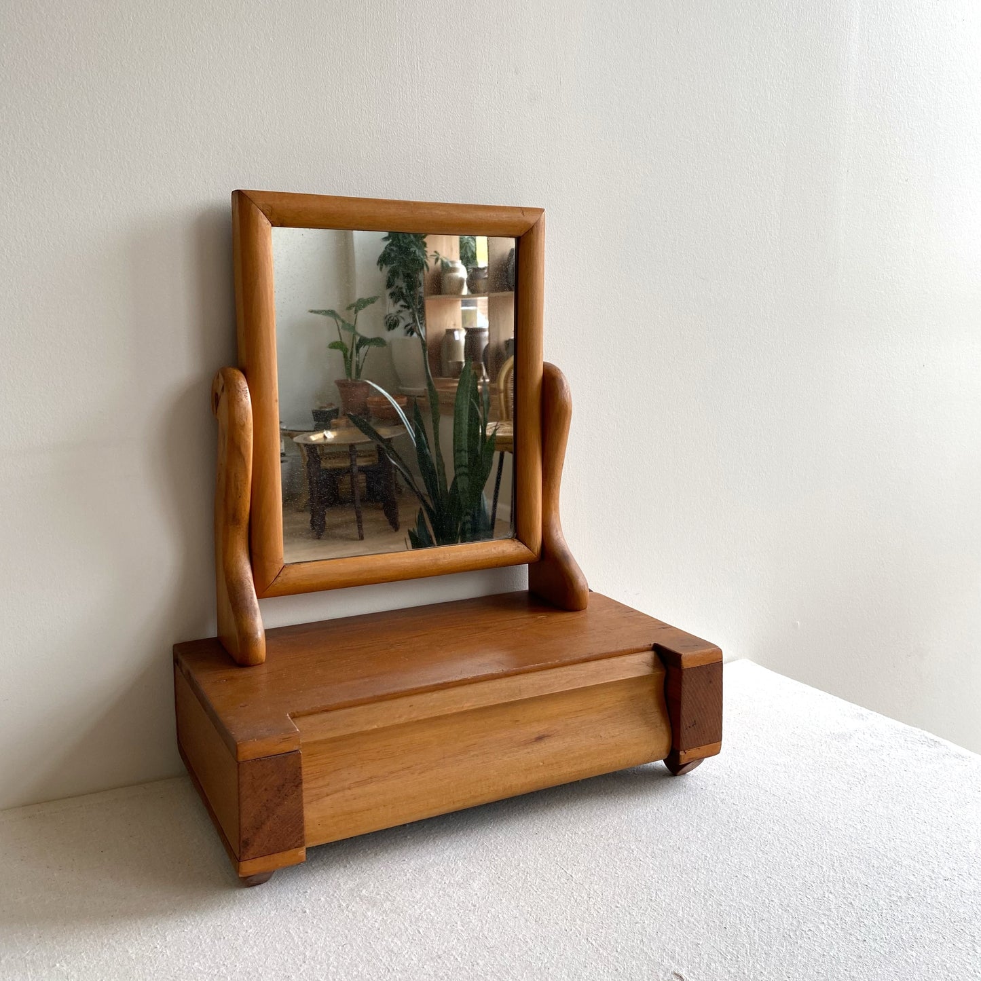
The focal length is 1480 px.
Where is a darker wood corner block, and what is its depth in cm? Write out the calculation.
Pixel: (692, 700)
Edges: (692, 639), (696, 760)
Size in pixels = √((696 − 692)² + (760 − 639)²) = 121 px
Real size ≈ 8.6 cm
Distance = focal length × real size / size in pixels = 1480 × 8.6 / 121 = 105.2 cm
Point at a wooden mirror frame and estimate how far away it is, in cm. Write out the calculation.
Pixel: (264, 381)
Edges: (370, 199), (390, 579)
Size in pixels = √((390 − 370)² + (579 − 199)²) = 381 px
Real size ≈ 27.0 cm
Distance = focal length × real size / size in pixels = 1480 × 27.0 / 381 = 104.9 cm
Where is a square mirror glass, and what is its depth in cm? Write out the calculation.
Pixel: (394, 388)
Edges: (394, 233), (394, 550)
Size in pixels = 550 − 233 = 317 px
Real size ≈ 23.0 cm
Distance = focal length × real size / size in pixels = 1480 × 23.0 / 317 = 107.4 cm
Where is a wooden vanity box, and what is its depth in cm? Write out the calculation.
Pixel: (419, 662)
Edges: (301, 196), (463, 804)
Size in pixels = √((463 − 301)² + (804 − 196)²) = 629 px
Real size ≈ 42.9 cm
Distance = focal length × real size / size in pixels = 1480 × 42.9 / 629 = 100.9 cm
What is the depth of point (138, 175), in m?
1.00
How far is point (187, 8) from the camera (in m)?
1.00
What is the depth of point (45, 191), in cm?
97.3
